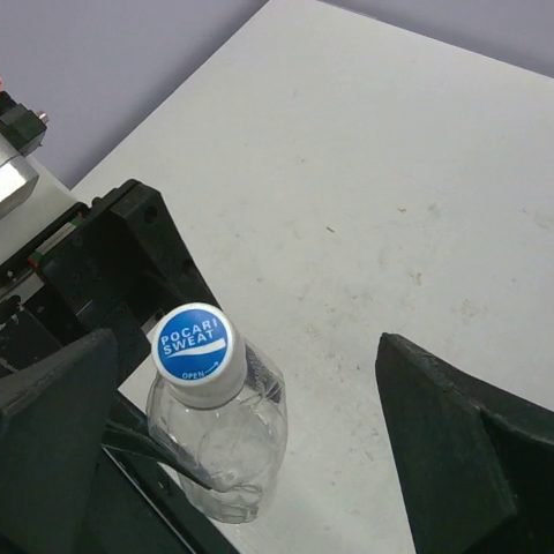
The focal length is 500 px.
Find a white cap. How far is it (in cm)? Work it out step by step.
Pixel: (199, 345)
Edge pixels: (164, 378), (237, 332)
Apparent span = sqrt((237 - 164)**2 + (378 - 332)**2) = 86 px
Real span ~ 2.9 cm
Depth = focal length * real span / apparent span = 500 * 2.9 / 86 = 16.9 cm
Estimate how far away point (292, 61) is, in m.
0.81
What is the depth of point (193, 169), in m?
0.75
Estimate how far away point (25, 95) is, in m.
0.69
